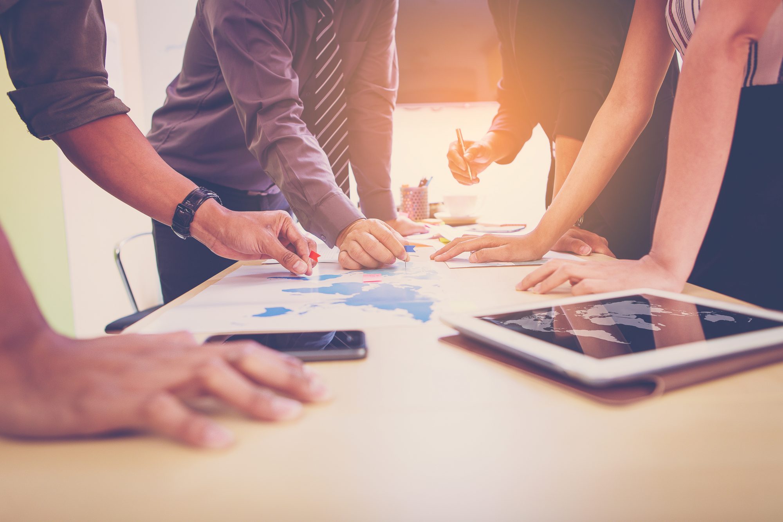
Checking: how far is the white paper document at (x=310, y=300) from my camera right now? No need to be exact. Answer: 59 cm
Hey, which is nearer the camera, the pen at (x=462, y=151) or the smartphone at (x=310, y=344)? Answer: the smartphone
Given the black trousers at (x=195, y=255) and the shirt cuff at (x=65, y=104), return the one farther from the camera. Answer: the black trousers
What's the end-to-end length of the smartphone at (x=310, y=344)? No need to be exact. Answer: 14 cm
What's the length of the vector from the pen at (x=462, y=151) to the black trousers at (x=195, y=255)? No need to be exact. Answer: 73 cm
